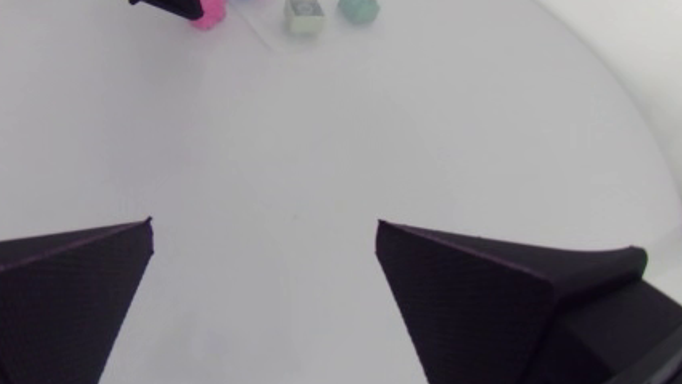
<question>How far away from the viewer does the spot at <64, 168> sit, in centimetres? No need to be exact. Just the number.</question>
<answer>20</answer>
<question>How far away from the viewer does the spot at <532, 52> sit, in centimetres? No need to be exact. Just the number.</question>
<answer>44</answer>
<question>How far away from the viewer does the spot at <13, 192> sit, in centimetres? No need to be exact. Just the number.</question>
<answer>18</answer>
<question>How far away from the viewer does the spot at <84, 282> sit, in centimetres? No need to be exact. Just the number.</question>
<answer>6</answer>
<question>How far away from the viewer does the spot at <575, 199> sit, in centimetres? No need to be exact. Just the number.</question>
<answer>34</answer>
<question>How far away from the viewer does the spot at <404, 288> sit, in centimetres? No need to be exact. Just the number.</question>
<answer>10</answer>
